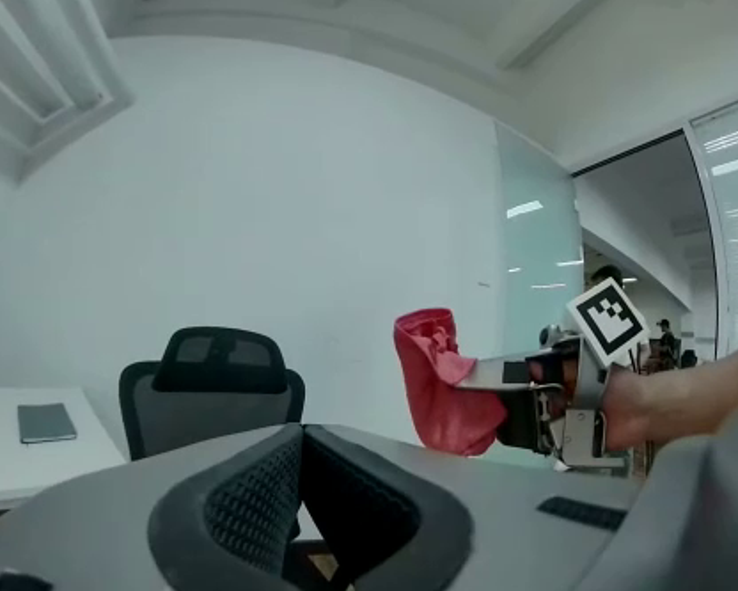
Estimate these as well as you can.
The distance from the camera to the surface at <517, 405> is 10 in.
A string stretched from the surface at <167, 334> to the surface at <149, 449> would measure 18 in.
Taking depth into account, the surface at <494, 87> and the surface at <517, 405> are 98 in apart.
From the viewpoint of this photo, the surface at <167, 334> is 32 in away.
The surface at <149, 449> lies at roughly 18 in from the camera.
